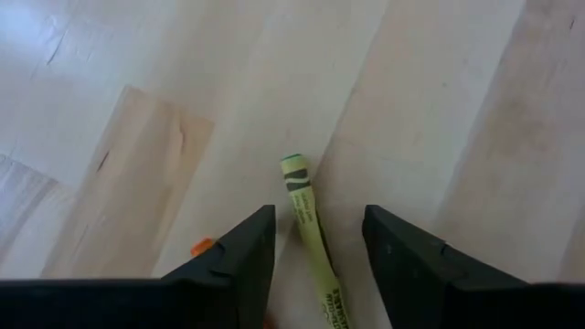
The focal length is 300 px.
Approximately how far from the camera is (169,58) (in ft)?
0.38

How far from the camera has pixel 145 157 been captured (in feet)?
0.37

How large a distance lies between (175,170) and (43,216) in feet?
0.19

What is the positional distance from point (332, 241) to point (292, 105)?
5.1 centimetres

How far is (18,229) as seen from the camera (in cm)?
11.8

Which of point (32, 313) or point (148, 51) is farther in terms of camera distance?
point (148, 51)

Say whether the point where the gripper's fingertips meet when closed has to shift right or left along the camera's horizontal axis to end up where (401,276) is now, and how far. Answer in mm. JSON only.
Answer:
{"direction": "right", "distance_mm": 18}

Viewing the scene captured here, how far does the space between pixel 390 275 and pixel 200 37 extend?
0.11 meters

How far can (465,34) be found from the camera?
4.09 inches

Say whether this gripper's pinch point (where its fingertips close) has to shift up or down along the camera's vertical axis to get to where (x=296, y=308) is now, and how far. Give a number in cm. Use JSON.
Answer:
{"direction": "down", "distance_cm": 3.2}

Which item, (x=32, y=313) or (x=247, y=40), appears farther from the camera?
(x=247, y=40)

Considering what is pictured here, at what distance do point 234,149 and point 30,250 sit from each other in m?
0.09

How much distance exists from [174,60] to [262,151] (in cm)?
5.0

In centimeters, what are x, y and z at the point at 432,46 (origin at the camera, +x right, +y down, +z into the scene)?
(4.9, -4.3, 10.5)

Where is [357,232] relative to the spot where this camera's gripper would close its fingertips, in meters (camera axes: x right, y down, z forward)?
(0.012, 0.004, -0.005)

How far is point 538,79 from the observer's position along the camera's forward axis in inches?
3.97

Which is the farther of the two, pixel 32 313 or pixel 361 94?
pixel 361 94

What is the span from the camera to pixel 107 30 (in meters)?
0.12

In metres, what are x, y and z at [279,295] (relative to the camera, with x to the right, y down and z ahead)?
(-0.006, 0.046, 0.107)

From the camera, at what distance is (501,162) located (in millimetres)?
101

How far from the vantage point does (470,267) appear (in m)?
0.06

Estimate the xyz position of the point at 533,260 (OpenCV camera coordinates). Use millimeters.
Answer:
(80, 32, 99)

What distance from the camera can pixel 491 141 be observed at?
0.10 meters

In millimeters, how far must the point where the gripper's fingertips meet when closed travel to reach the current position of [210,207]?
42

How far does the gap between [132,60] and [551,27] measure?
0.505ft
